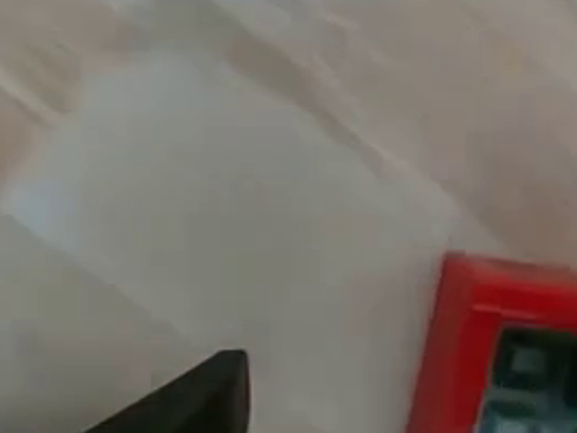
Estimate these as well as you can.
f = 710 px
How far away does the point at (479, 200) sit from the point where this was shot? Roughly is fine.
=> It's about 4 inches away.
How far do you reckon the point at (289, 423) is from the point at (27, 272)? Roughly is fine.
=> I get 2 inches.
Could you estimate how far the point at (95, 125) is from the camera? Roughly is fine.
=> It's 4 inches away.
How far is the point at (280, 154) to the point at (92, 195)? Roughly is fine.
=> I get 1 inch.
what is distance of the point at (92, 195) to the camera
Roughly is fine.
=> Looks like 4 inches.
